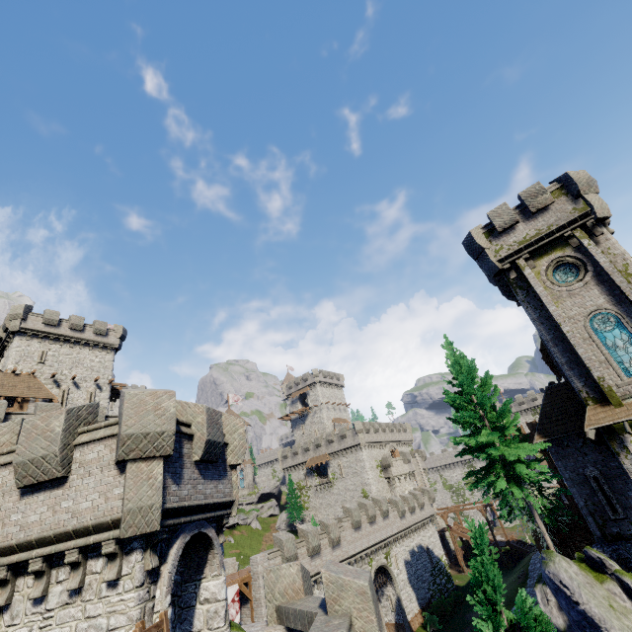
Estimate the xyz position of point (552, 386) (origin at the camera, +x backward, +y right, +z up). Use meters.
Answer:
(-22.20, 16.62, -4.96)

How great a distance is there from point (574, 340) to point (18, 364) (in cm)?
4888

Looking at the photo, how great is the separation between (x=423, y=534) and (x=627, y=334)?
37.8 meters

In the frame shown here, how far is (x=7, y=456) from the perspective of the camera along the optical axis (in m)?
9.34

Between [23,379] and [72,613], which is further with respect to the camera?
[23,379]

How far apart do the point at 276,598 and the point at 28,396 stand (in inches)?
1321

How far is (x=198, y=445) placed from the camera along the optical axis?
35.2 ft

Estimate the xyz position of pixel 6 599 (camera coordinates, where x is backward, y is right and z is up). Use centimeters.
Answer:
(-788, -772, -708)

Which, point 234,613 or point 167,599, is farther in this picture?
point 234,613

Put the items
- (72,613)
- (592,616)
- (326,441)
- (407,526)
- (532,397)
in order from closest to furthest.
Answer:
(72,613), (592,616), (407,526), (326,441), (532,397)

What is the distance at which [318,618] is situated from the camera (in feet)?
27.2

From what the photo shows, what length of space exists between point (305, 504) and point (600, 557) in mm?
52142

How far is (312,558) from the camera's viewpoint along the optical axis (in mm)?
27203

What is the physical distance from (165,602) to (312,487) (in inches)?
2225

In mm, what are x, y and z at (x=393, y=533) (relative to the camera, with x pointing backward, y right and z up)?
(-36750, 9015, -25323)

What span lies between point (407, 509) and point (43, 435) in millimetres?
43889

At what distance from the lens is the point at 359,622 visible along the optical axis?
8102 millimetres

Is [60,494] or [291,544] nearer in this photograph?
[60,494]

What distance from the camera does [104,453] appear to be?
28.9 feet

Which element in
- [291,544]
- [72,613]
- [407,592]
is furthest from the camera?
[407,592]

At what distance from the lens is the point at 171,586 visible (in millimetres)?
8406

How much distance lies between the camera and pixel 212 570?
10797 mm

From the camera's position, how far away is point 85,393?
1446 inches
